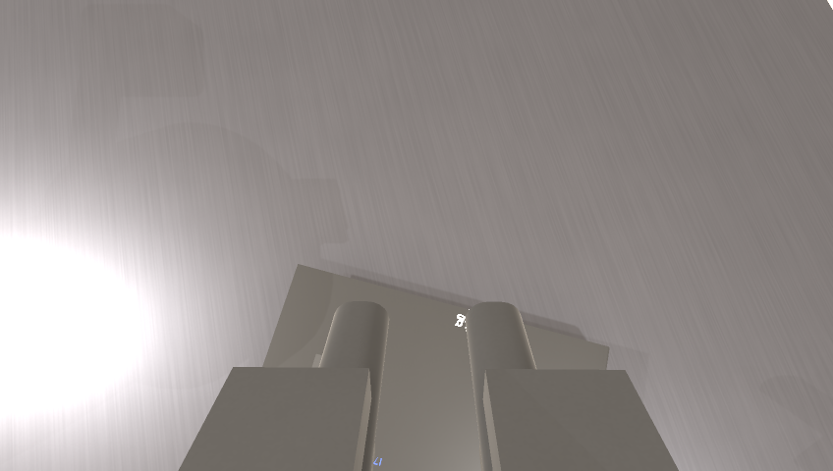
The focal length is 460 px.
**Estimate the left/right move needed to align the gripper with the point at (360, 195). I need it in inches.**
left: 1.4 inches

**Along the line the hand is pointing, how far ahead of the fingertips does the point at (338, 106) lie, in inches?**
7.1 inches

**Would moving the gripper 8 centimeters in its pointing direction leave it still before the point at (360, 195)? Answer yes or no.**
yes

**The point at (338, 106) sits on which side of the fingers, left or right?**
left

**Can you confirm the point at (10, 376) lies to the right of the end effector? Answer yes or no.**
no

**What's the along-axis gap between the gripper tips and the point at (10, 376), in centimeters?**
7.6 centimeters

